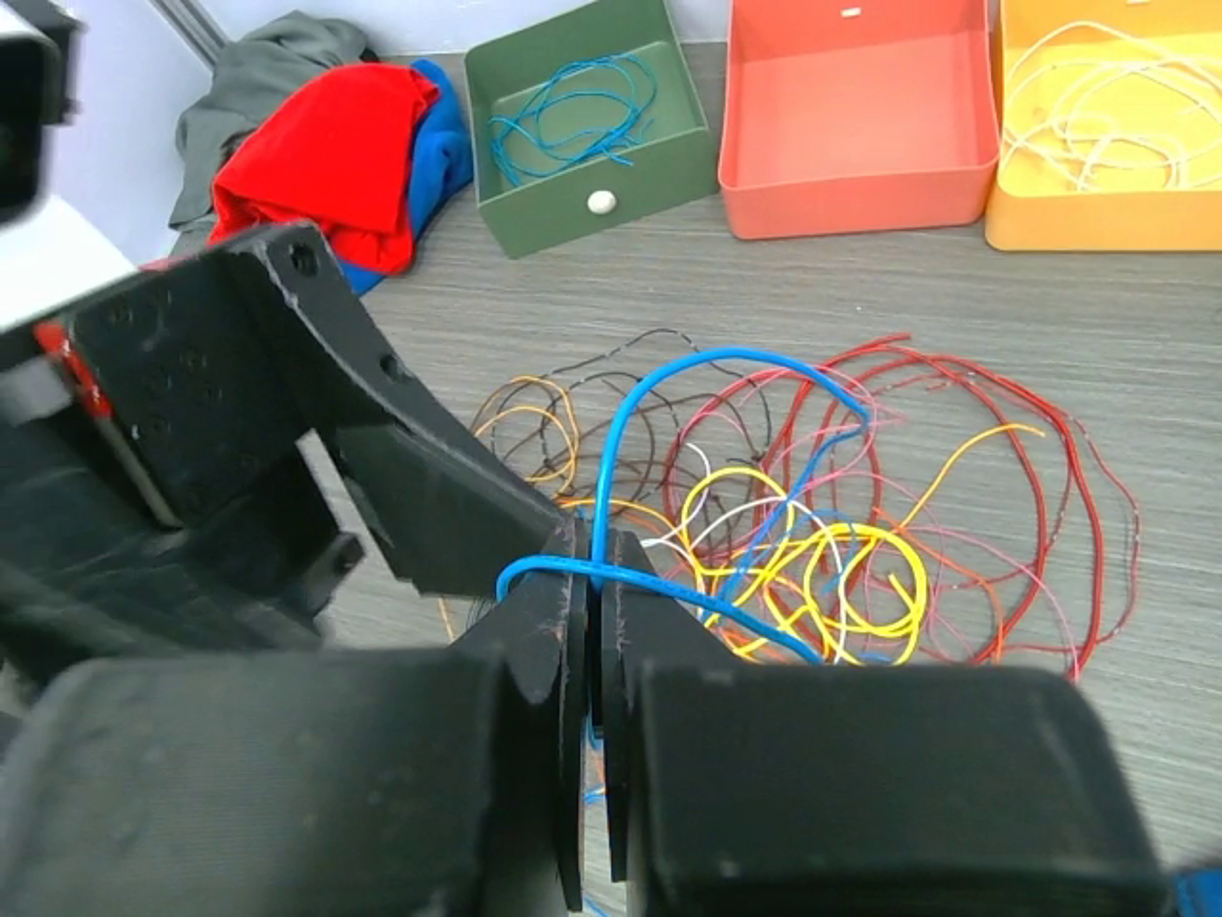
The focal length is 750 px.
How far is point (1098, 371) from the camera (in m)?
0.462
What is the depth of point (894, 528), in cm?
45.7
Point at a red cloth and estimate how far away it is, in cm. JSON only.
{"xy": [329, 161], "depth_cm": 61.0}
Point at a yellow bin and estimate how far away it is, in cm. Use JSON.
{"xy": [1110, 85], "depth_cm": 53.2}
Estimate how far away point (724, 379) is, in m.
0.530
